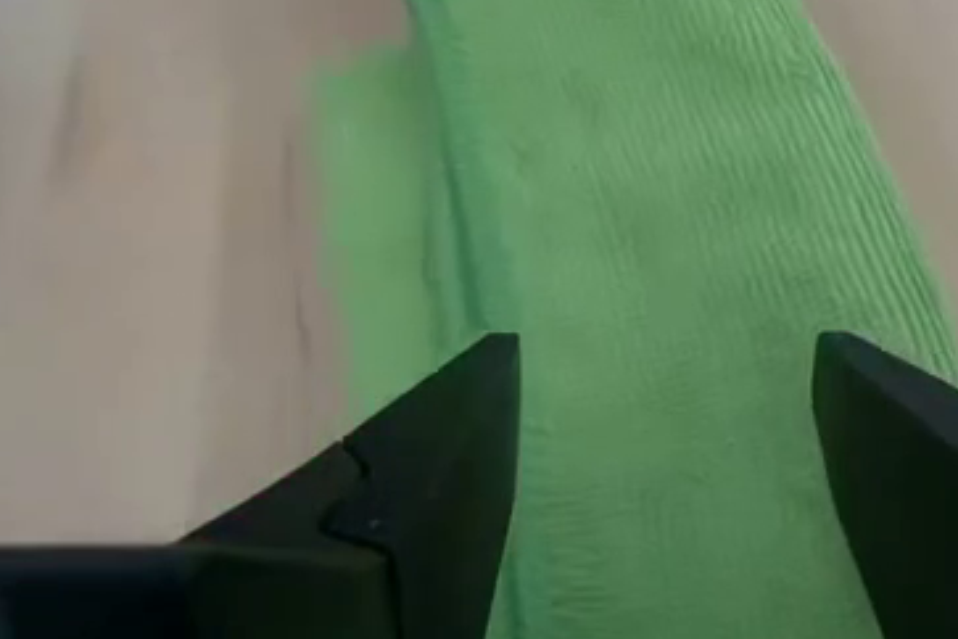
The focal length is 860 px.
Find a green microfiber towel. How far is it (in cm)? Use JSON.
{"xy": [610, 191], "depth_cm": 17.5}
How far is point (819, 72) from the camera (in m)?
0.18
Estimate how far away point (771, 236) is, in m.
0.17
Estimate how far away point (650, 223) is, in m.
0.17
